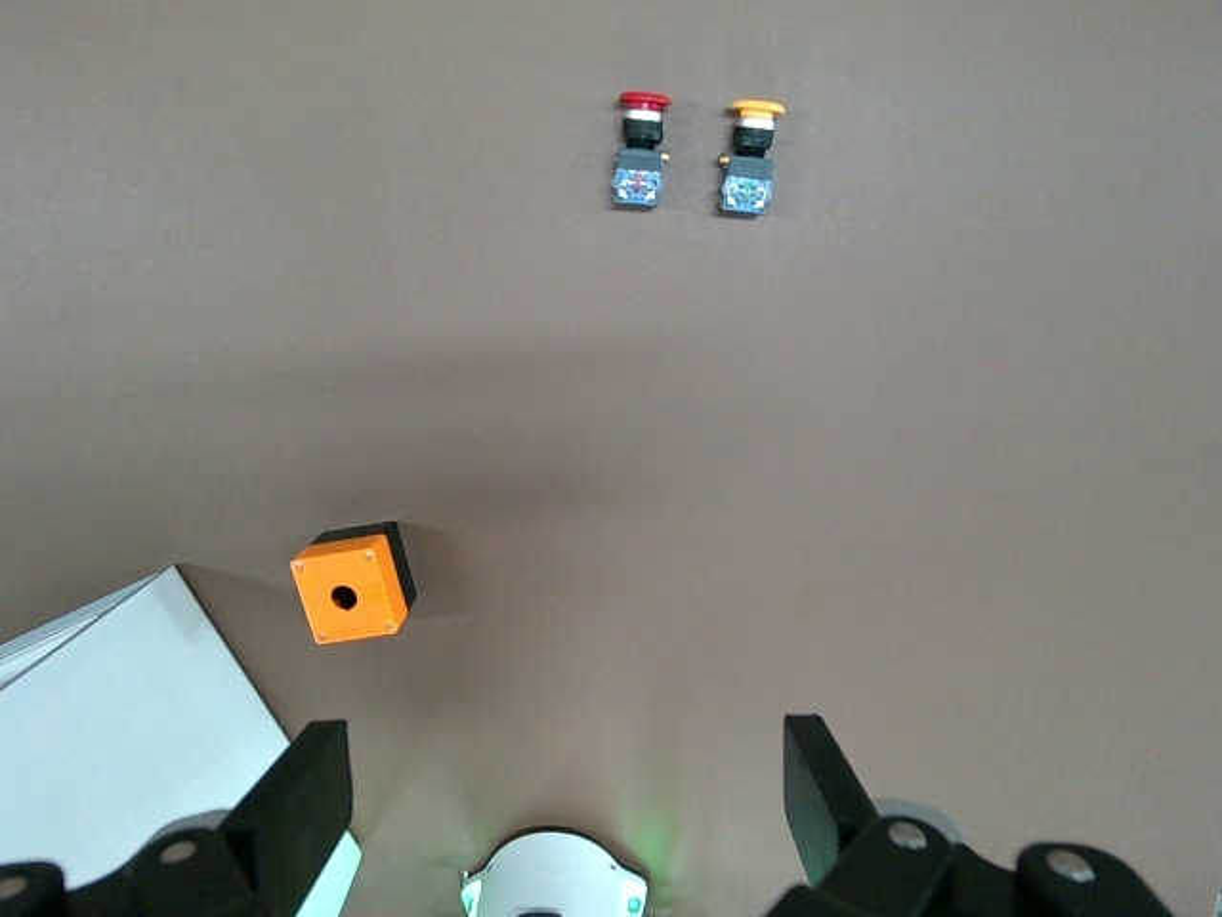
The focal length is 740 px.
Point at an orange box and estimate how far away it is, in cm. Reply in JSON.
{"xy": [354, 577], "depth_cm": 59.6}
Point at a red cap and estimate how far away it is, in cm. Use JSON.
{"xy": [634, 100], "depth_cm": 52.5}
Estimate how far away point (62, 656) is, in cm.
52.1
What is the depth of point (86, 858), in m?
0.48
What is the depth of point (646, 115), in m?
0.53
